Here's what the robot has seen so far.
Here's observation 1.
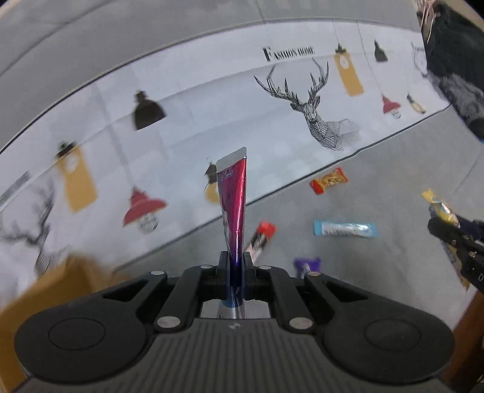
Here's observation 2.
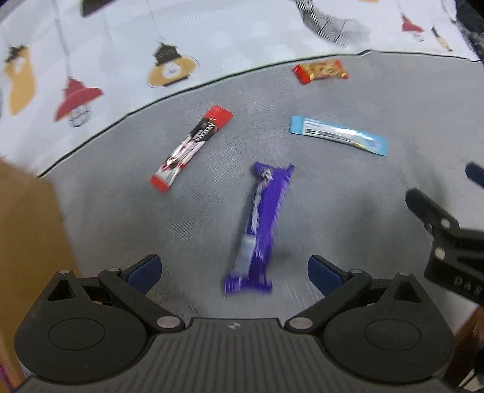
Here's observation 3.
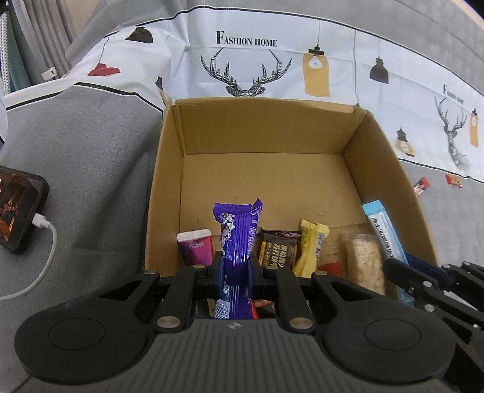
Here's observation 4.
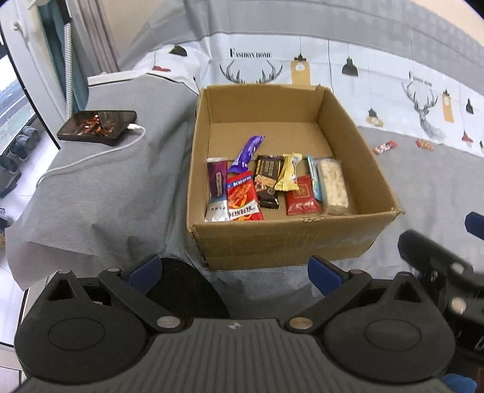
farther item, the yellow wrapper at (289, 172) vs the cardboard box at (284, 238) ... The yellow wrapper.
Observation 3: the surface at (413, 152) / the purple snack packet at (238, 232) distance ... 50.5 cm.
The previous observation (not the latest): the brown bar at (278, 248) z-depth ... 25.3 cm.
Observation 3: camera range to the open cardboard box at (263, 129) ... 30.1 cm.
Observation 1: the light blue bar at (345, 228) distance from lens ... 31.9 cm.
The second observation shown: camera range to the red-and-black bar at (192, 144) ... 20.4 cm.
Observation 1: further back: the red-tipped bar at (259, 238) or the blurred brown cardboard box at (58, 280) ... The red-tipped bar.
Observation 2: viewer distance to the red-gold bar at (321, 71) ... 22.3 cm.
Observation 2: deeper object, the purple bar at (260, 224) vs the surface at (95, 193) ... The surface at (95, 193).
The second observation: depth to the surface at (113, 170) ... 20.6 cm.
